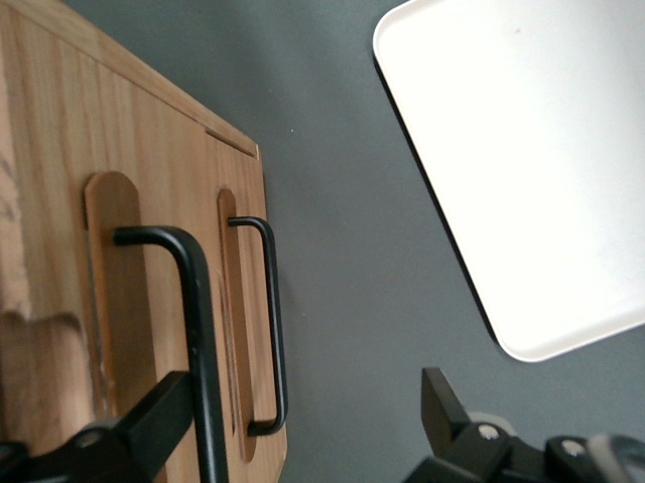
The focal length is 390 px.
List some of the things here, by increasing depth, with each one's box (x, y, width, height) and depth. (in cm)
wooden cabinet: [0, 0, 286, 482]; 13.5 cm
white tray: [374, 0, 271, 361]; 39.2 cm

